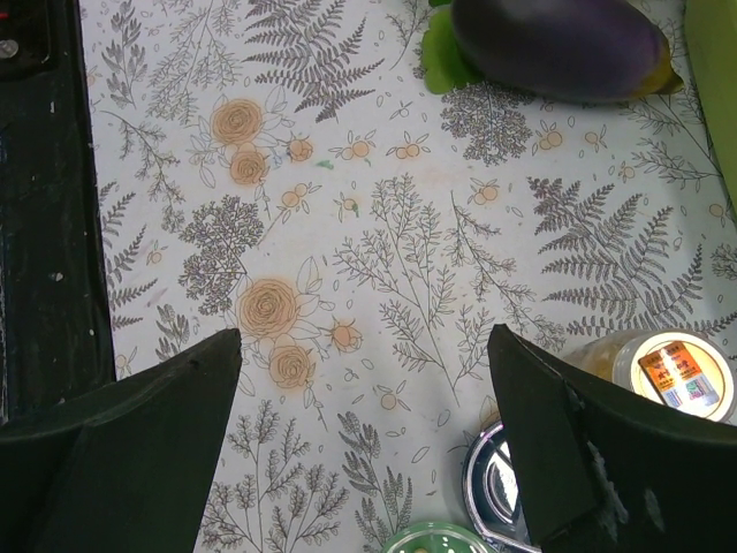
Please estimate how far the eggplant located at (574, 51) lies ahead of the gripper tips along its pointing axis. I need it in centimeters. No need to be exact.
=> Approx. 19 cm.
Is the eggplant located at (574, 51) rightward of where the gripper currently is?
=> Yes
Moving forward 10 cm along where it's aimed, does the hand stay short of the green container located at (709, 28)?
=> Yes
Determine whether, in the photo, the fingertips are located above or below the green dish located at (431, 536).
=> The fingertips appear above the green dish located at (431, 536) in the photo.
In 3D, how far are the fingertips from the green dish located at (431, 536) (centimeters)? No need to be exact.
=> 15 cm in a straight line.
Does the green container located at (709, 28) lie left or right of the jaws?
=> I'd say right.
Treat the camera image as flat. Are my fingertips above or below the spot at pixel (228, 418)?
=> The fingertips appear above the spot at pixel (228, 418) in the camera image.
